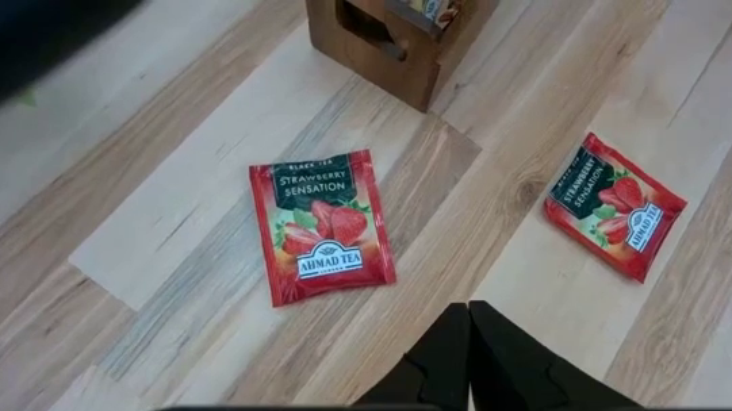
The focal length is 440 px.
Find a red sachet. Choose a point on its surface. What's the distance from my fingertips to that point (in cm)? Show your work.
Where the fingertips would meet: pixel (471, 324), depth ≈ 11.0 cm
Red sachet: pixel (326, 250), depth ≈ 22.7 cm
Ahead = object depth - fingertip depth = 22.7 - 11.0 = 11.7 cm
Right of the fingertips ≈ -6.4 cm
Down from the fingertips ≈ -1.7 cm
Straight-line distance = sqrt(ahead^2 + right^2 + down^2) = sqrt(11.7^2 + (-6.4)^2 + (-1.7)^2) = 13.4 cm
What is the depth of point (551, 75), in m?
0.277
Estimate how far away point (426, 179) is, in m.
0.250
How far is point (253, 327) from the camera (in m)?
0.220
